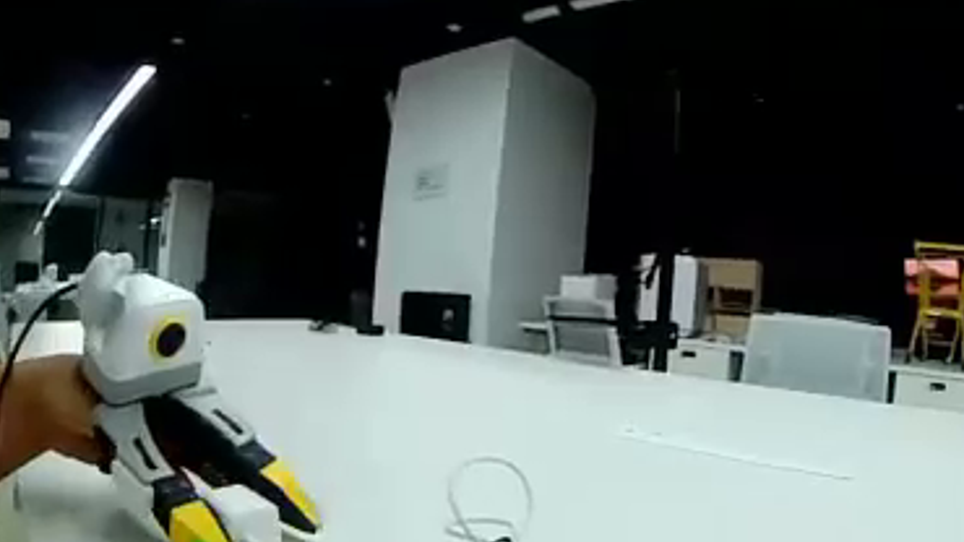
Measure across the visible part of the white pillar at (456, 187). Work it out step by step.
Real size ≈ 132.2 cm
Endpoints: (384, 181), (586, 200)
Apparent size = √((586 − 384)² + (200 − 181)²) = 203 px
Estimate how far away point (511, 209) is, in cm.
304.0
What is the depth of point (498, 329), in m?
3.063
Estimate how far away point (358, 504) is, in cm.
35.6
